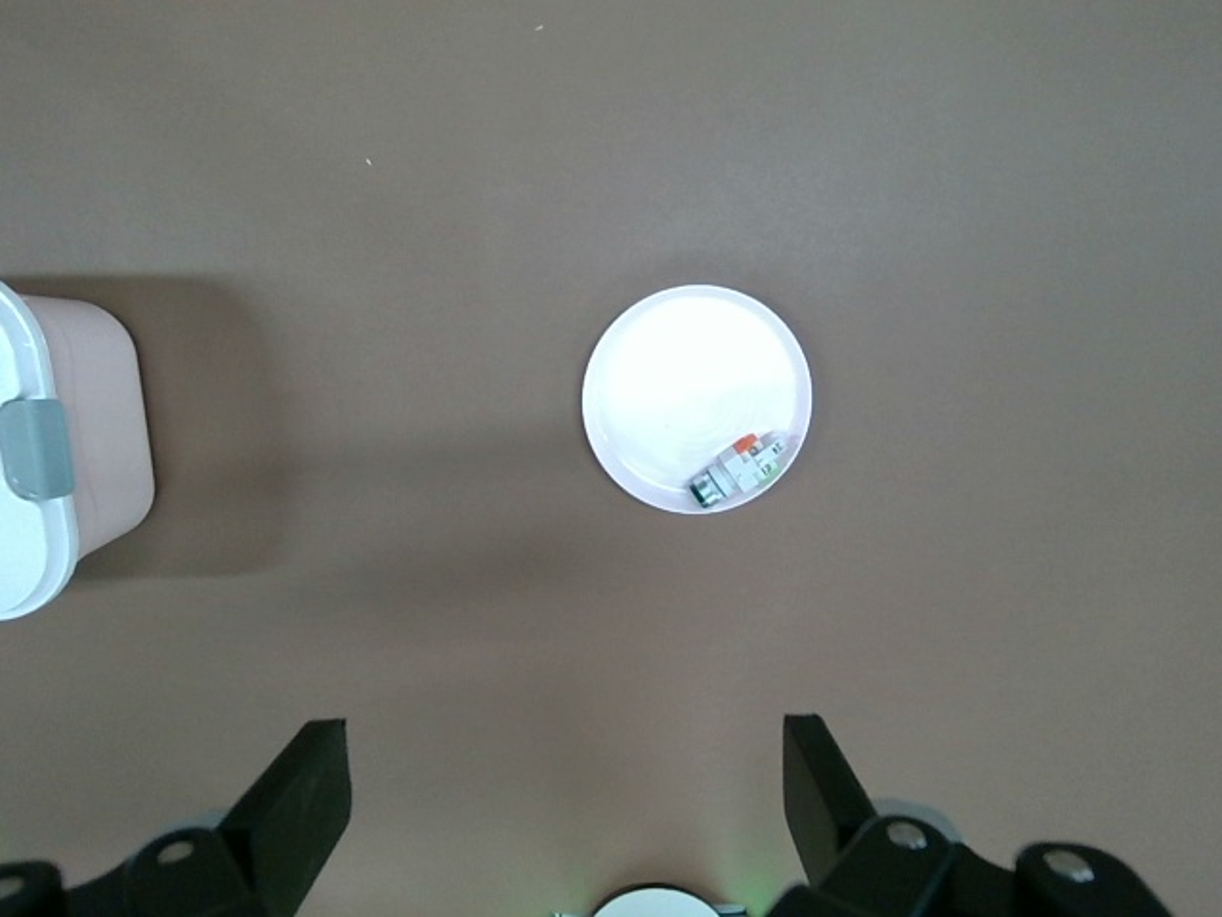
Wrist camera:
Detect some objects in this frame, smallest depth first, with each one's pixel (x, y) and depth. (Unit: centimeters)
- white plastic container: [77, 476]; 50.6 cm
- white round object: [684, 373]; 60.4 cm

